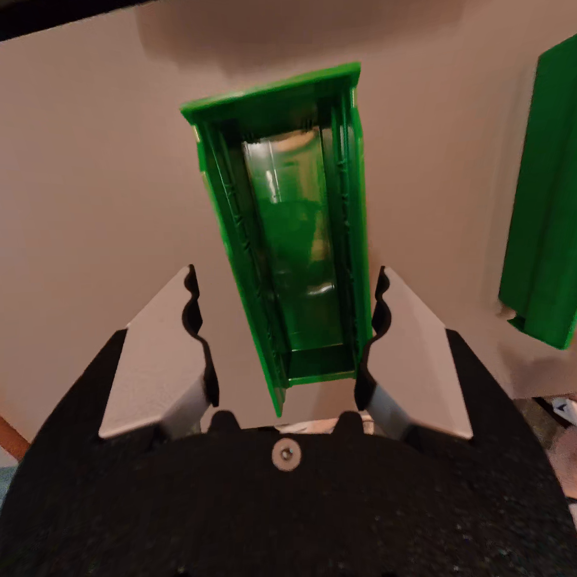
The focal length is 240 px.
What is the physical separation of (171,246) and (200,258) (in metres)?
0.038

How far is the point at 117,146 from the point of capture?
0.857ft

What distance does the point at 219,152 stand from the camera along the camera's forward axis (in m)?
0.180

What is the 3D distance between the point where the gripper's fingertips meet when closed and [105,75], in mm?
275

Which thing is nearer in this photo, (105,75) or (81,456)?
(81,456)

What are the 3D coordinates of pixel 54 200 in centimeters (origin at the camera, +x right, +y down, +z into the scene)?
(-27.7, -10.3, 28.6)

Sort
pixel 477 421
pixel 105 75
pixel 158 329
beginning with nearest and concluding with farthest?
pixel 477 421
pixel 158 329
pixel 105 75

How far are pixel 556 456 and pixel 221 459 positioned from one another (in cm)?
53.2

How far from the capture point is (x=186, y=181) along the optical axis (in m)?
0.276

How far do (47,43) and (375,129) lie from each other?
0.322 m

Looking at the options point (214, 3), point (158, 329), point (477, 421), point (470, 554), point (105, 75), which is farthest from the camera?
point (105, 75)

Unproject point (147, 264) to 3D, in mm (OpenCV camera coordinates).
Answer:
(-187, -31, 321)

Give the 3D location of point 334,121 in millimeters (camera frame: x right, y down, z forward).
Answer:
(35, -128, 185)

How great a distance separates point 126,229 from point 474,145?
40.8 centimetres

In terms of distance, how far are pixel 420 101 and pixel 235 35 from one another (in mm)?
188

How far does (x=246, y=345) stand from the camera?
379mm

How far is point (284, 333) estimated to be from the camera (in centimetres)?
30.2

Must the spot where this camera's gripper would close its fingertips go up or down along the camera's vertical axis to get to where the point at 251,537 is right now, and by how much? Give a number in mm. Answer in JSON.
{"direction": "down", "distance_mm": 55}

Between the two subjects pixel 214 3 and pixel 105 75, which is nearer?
pixel 214 3

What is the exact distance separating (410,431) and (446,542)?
0.022 meters

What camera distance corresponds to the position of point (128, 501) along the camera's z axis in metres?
0.043

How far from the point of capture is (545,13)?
21.3 cm

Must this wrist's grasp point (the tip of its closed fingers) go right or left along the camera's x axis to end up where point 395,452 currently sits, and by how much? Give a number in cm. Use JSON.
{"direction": "right", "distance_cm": 2.2}

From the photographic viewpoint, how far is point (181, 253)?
0.314 m

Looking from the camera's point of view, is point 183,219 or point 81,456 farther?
point 183,219

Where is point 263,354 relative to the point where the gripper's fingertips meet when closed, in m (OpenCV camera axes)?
(-0.024, 0.077, 0.077)

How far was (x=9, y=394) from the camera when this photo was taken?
0.429m
